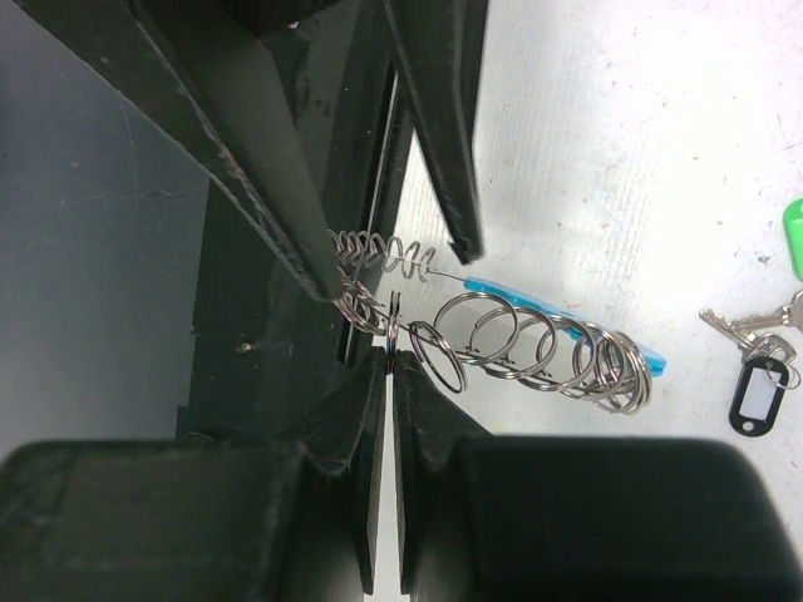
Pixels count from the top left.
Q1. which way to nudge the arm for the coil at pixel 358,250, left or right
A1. Left.

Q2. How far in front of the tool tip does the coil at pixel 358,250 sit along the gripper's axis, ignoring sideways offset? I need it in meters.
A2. ~0.177 meters.

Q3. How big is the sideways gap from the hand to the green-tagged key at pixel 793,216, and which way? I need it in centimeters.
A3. Right: 22.1 centimeters.

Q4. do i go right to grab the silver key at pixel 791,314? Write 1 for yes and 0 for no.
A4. 1

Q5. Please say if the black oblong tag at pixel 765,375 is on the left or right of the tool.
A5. Right.

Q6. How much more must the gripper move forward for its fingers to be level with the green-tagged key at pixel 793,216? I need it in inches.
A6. ~5.0 inches.

